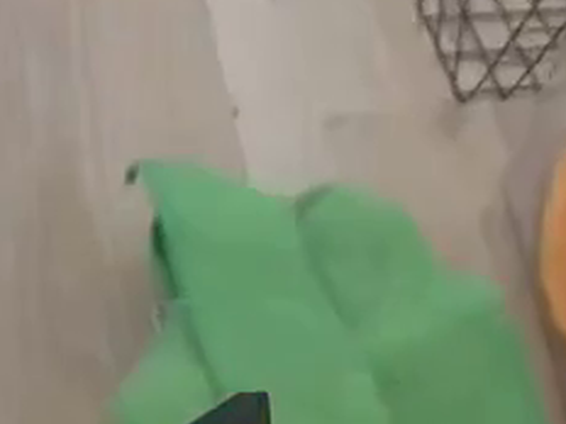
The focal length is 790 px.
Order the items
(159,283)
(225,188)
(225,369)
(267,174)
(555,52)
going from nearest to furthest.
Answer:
1. (225,369)
2. (225,188)
3. (159,283)
4. (267,174)
5. (555,52)

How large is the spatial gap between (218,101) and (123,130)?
0.163 feet

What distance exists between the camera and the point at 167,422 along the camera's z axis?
11.04 inches

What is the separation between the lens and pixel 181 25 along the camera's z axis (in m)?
0.432

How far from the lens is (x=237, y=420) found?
92 millimetres

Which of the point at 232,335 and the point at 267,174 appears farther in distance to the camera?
the point at 267,174

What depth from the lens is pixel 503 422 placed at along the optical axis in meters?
0.308

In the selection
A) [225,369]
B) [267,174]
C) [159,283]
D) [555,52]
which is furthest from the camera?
[555,52]

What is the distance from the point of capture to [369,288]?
321 millimetres

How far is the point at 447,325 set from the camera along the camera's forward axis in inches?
11.75

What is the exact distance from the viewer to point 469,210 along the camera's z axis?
39.4 cm

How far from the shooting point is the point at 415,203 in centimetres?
39.1

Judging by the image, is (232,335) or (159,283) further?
(159,283)

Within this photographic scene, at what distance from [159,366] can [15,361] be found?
2.71 inches

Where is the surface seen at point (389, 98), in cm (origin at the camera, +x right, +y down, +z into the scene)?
(5.8, -6.0, 42.5)

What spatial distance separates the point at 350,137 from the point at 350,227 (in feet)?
0.291

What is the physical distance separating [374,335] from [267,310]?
41 millimetres

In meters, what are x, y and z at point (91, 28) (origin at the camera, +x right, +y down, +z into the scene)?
(-0.094, -0.091, 0.422)

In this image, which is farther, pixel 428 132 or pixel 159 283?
pixel 428 132

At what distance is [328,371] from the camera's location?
0.279 meters

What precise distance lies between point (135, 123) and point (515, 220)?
193 mm

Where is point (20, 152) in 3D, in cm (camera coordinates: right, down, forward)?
(-11.7, -2.6, 37.8)
